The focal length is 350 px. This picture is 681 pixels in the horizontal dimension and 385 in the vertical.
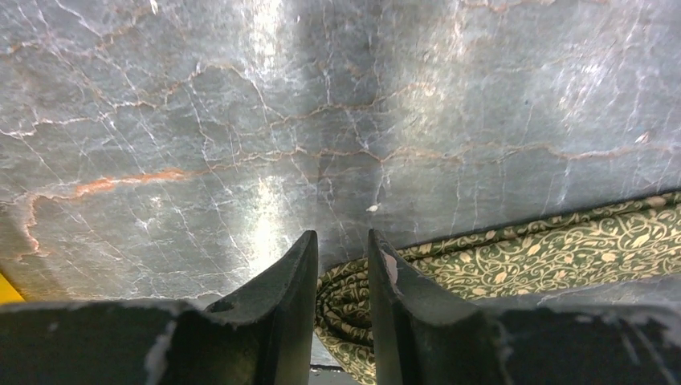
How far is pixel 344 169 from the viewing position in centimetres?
14.1

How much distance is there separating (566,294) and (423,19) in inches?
6.88

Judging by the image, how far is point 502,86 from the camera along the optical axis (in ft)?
0.39

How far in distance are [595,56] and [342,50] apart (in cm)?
8.1

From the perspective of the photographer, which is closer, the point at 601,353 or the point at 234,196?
the point at 601,353

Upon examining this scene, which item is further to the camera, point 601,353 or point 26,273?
point 26,273

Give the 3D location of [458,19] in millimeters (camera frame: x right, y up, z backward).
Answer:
(34, 53, -104)

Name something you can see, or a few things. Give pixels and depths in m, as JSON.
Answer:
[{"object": "roll", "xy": [345, 308], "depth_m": 0.173}]

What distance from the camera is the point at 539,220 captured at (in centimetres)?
15.7

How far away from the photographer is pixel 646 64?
112 millimetres

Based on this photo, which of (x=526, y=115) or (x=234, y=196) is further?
(x=234, y=196)

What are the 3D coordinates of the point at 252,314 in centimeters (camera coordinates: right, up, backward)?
(-1.7, -2.2, -6.3)

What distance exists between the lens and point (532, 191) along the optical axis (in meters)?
0.15

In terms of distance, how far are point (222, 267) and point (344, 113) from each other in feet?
0.36

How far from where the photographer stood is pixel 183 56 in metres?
0.11

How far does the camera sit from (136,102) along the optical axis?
12.3cm

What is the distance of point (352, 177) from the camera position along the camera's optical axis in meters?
0.14

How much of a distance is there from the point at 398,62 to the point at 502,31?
32 millimetres
